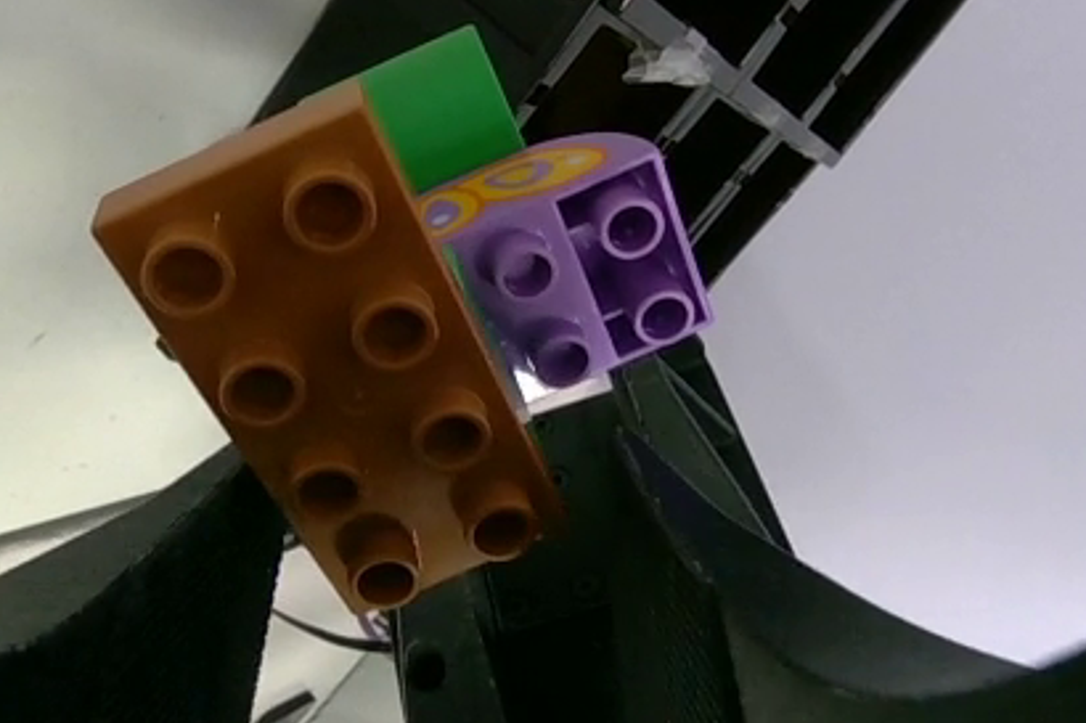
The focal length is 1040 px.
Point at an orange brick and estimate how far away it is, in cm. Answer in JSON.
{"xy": [282, 260], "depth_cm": 10.8}
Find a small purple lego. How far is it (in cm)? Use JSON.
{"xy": [565, 234], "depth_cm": 14.3}
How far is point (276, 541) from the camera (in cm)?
14.4
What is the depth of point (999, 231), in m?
0.711
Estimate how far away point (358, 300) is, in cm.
11.0
